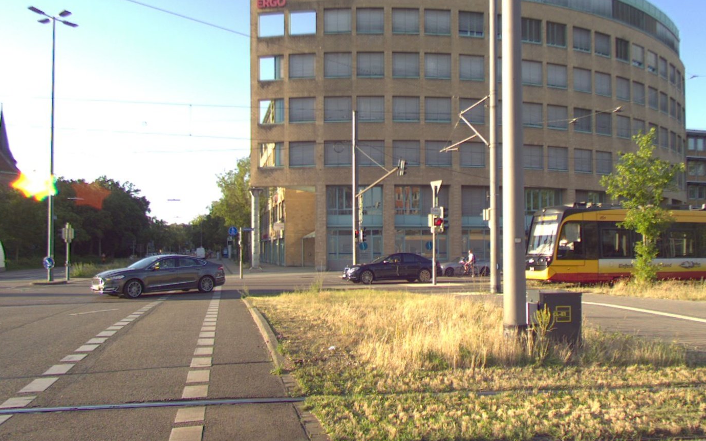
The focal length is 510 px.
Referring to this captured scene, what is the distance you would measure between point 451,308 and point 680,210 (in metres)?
16.6

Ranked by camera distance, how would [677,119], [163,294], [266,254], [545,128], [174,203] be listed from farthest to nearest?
[266,254], [174,203], [677,119], [545,128], [163,294]

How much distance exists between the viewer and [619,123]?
48.1 meters

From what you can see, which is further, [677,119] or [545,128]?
[677,119]

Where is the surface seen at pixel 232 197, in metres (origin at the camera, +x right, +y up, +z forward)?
(-12.31, 2.32, 52.00)

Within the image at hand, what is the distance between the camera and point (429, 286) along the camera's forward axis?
2257 centimetres

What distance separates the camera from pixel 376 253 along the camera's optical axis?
136 feet

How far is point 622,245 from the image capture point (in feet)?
79.8

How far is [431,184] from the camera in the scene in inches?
1628

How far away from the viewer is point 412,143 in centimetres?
4160

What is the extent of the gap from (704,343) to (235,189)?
157 ft

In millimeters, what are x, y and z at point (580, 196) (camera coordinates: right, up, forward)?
(20281, 2037, 45797)

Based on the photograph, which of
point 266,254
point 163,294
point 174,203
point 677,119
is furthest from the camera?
point 266,254

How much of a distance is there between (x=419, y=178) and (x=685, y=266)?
2176cm

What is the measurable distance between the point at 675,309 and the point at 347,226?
30.7m

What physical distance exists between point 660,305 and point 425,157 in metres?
29.9

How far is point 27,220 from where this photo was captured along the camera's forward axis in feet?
209

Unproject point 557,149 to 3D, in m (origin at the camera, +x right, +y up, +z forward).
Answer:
(17.63, 5.96, 44.42)

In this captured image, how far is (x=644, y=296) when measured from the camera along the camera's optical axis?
50.6 feet

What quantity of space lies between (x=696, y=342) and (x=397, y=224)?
34.0 meters

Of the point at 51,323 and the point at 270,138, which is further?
the point at 270,138

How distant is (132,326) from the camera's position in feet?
32.7

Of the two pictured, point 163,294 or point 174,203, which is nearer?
point 163,294
